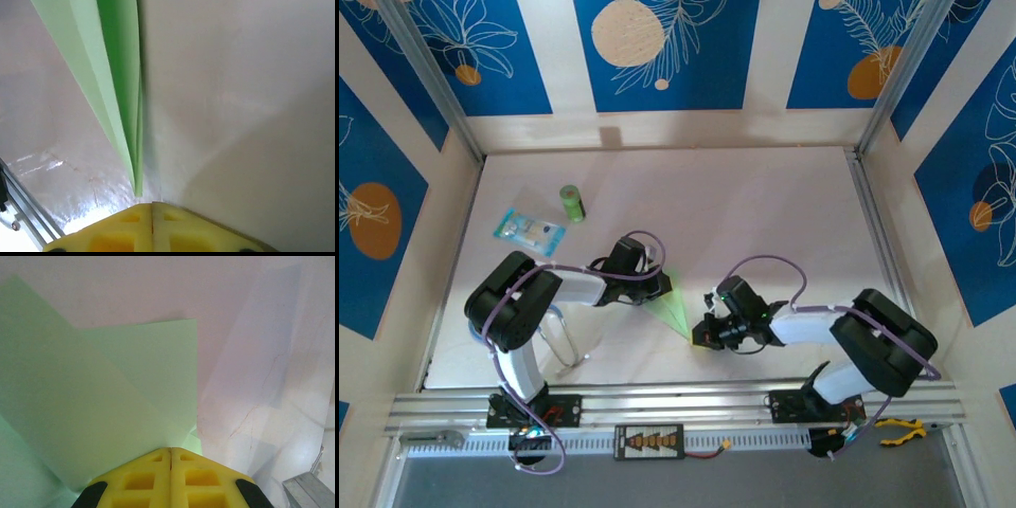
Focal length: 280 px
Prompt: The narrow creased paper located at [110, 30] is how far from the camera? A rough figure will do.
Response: 8 cm

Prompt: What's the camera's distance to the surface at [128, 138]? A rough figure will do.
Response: 9 cm

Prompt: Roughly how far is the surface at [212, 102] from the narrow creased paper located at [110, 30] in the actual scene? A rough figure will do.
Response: 4 cm

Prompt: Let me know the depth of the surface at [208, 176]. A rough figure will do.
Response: 8 cm

